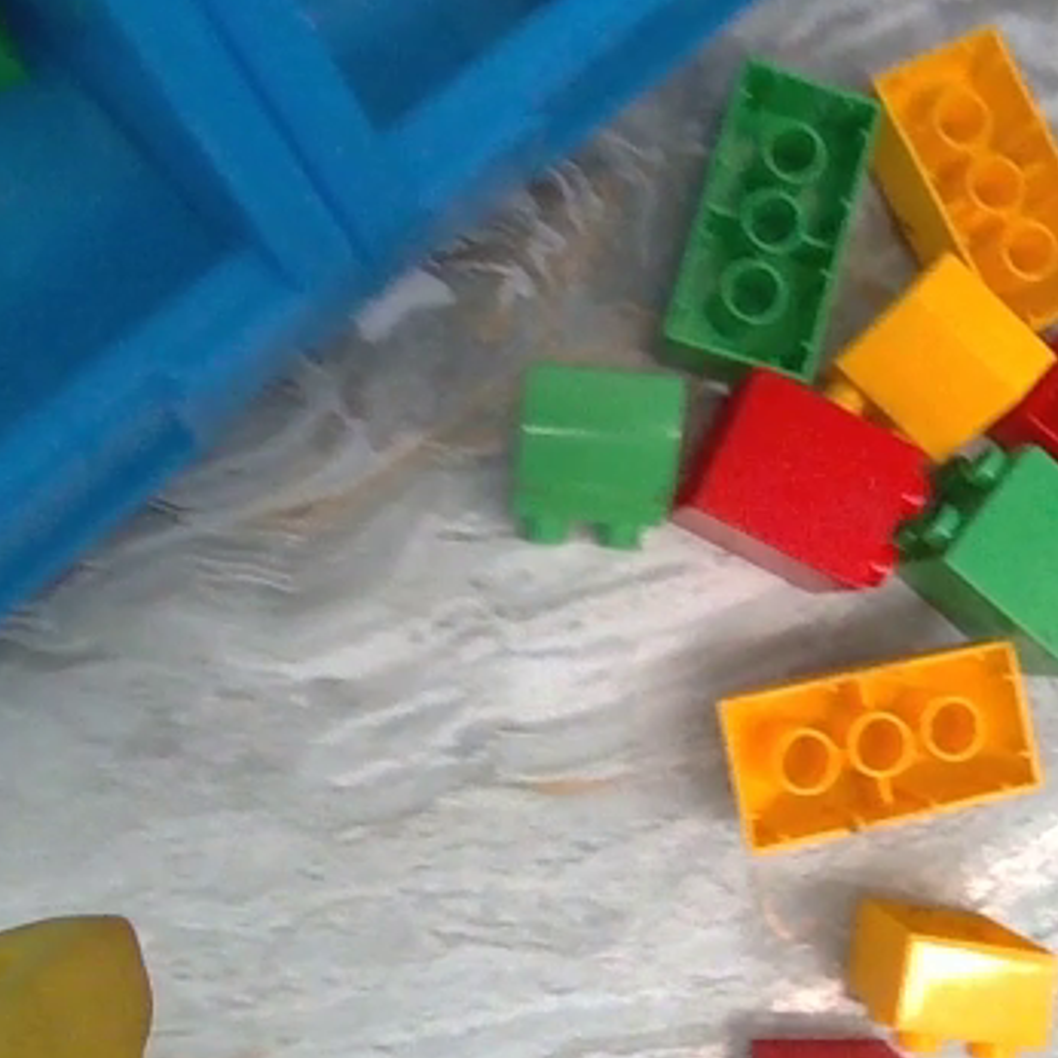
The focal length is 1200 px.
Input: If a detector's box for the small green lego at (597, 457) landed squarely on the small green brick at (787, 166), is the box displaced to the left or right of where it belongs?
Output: right
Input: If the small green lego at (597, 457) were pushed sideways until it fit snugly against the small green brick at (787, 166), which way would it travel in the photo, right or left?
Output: right
